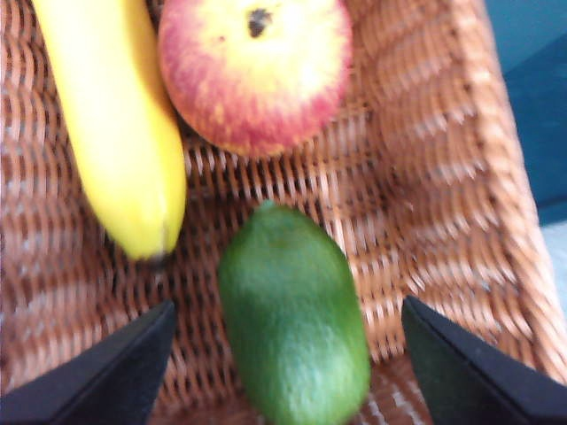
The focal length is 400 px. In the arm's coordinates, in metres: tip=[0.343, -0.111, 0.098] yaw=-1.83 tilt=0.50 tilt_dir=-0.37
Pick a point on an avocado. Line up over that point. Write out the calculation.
Avocado: at (294, 320)
Where the gripper would land: (291, 306)
Error right in the image ≈ 0.001 m
Error up in the image ≈ -0.004 m
Image right, in the arm's axes = (cos(yaw), sin(yaw)) = (cos(-1.83), sin(-1.83)) = (-0.256, -0.967)
Image up, in the arm's axes = (-sin(yaw), cos(yaw)) = (0.967, -0.256)
Move = error right * image right + error up * image up = 0.001 * (-0.256, -0.967) + (-0.004) * (0.967, -0.256) = (-0.004, 0.000) m
Goal = tip + move = (0.343, -0.111) + (-0.004, 0.000) = (0.339, -0.111) m
Length of the move = sqrt((-0.004)^2 + 0.000^2) = 0.004 m
Lined up already (within 0.02 m)? 0.004 < 0.02, so yes
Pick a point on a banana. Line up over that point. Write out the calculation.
Banana: at (116, 124)
Where the gripper would land: (291, 306)
Error right in the image ≈ -0.063 m
Error up in the image ≈ 0.065 m
Image right, in the arm's axes = (cos(yaw), sin(yaw)) = (cos(-1.83), sin(-1.83)) = (-0.256, -0.967)
Image up, in the arm's axes = (-sin(yaw), cos(yaw)) = (0.967, -0.256)
Move = error right * image right + error up * image up = -0.063 * (-0.256, -0.967) + 0.065 * (0.967, -0.256) = (0.079, 0.044) m
Goal = tip + move = (0.343, -0.111) + (0.079, 0.044) = (0.422, -0.067) m
Length of the move = sqrt(0.079^2 + 0.044^2) = 0.090 m
Lined up already (within 0.02 m)? 0.090 >= 0.02, so no
